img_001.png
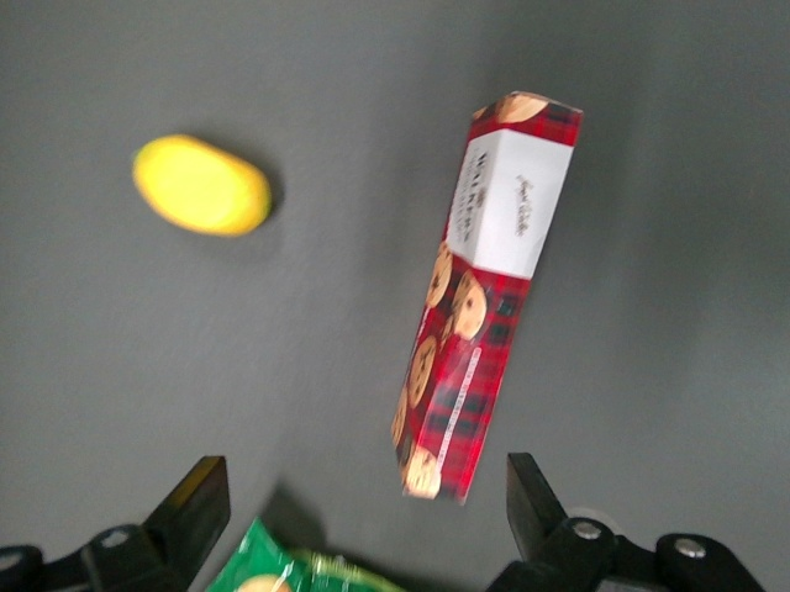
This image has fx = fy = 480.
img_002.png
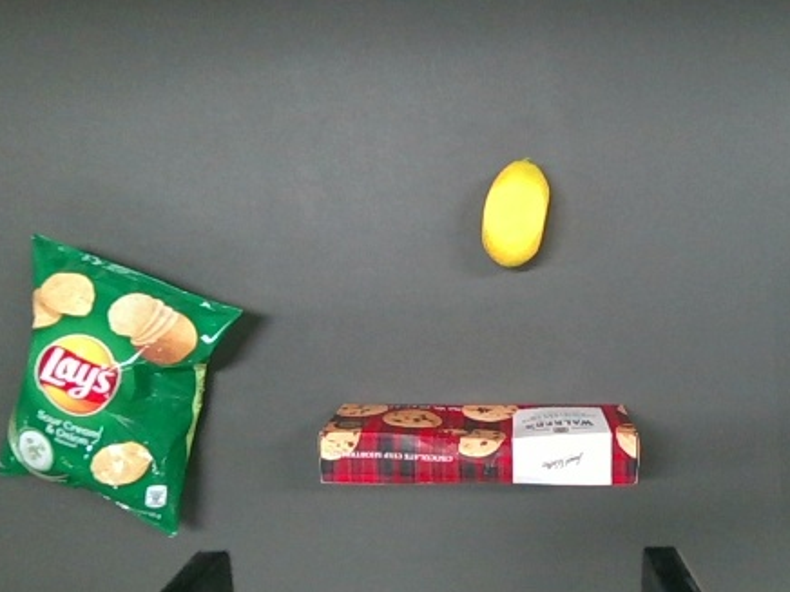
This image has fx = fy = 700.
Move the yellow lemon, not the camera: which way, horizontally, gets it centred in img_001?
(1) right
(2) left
1

